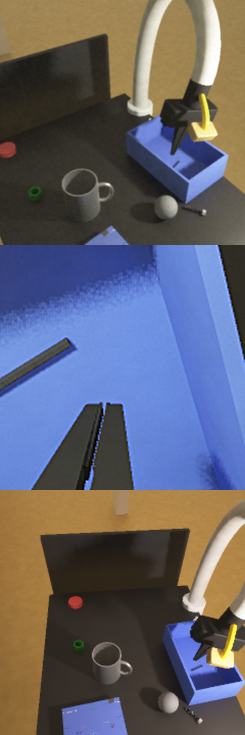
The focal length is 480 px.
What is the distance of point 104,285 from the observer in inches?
8.03

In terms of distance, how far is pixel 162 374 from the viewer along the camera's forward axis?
0.23 meters

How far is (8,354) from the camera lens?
0.690ft

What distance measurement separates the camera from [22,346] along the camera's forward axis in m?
0.21
